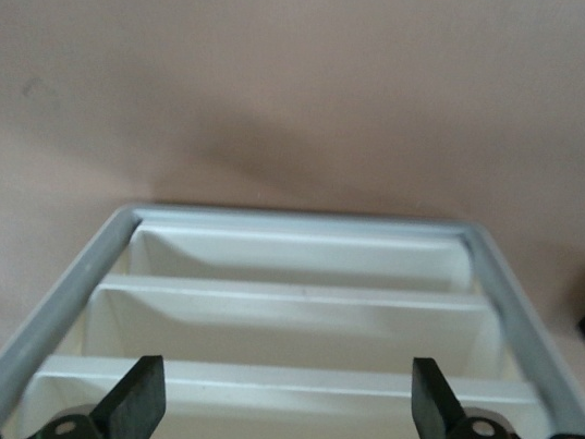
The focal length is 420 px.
(1) Distance of the drawer @ (300,247) relative to point (60,82), in cm? Roughly is fine.
Solution: 21
(2) In this picture, how far from the camera is point (137,92), in cm? Roughly is fine.
Solution: 30
(3) Tell me the distance from the viewpoint to point (269,8). Give it in cm. Roughly is fine.
Solution: 26
